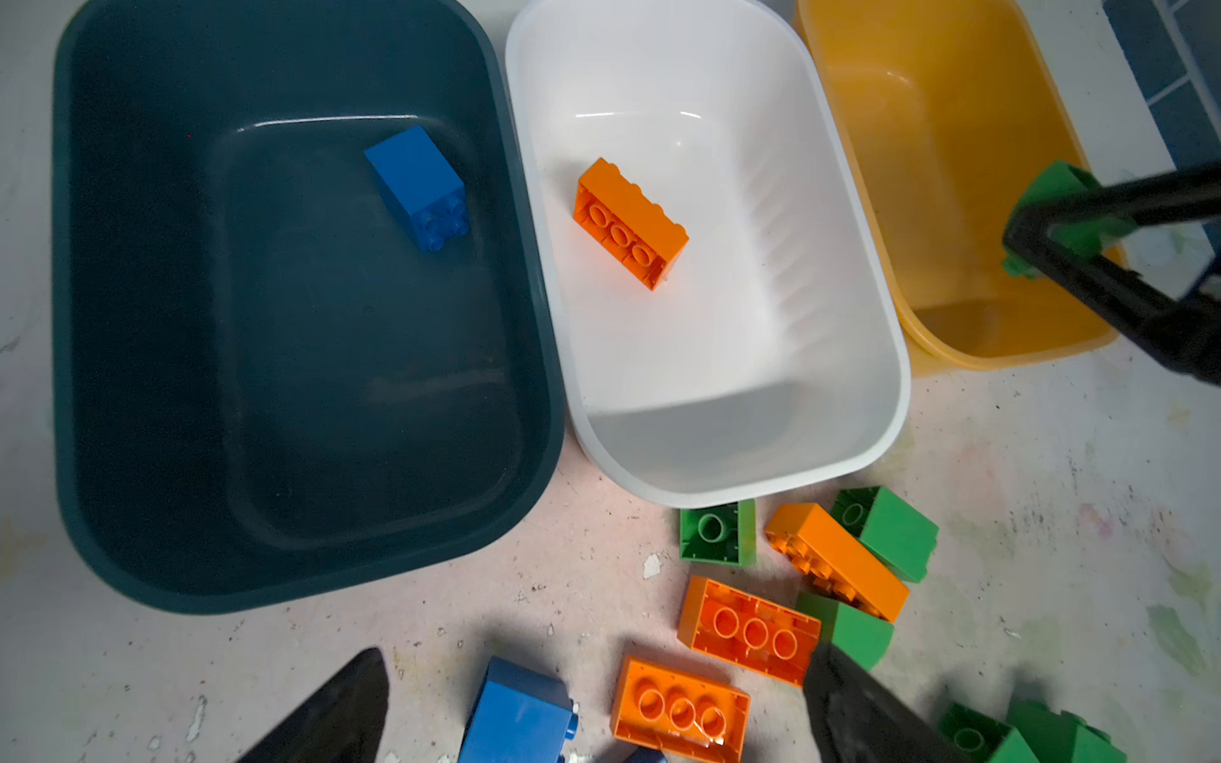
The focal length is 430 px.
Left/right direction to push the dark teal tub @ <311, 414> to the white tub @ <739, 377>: right.
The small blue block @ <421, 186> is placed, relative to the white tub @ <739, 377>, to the left in this shot.
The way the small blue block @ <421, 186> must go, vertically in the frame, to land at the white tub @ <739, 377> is down.
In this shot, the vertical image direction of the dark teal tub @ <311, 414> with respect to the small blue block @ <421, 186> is down.
